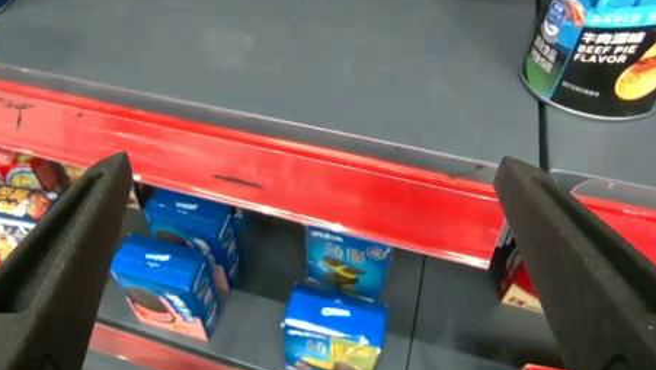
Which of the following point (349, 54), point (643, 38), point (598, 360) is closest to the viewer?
point (598, 360)

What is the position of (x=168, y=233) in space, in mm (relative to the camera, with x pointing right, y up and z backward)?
(-183, -56, -527)

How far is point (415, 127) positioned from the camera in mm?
229

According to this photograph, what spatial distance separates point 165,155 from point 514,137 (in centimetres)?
17.3

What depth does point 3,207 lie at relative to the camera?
0.517 meters

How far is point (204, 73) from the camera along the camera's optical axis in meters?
0.254

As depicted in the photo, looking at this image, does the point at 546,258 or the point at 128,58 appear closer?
the point at 546,258

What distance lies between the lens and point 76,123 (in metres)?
0.248

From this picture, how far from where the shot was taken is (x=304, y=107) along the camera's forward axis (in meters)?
0.238

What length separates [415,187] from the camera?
22.2 centimetres

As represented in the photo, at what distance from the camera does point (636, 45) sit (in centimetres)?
20.4

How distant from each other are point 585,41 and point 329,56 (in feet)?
0.398

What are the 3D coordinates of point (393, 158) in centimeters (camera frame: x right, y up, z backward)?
(3.0, 1.2, -22.5)

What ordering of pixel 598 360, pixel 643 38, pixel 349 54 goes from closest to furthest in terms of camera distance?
1. pixel 598 360
2. pixel 643 38
3. pixel 349 54

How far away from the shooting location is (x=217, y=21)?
286 millimetres

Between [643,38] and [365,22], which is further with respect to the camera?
[365,22]

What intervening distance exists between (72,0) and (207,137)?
0.163 meters

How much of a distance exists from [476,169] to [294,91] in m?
0.097

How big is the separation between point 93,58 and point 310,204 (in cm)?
15.1

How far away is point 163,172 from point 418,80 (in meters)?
0.144

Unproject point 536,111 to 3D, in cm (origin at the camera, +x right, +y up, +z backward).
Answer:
(9.9, 3.5, -23.8)

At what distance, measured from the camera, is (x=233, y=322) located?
0.585m
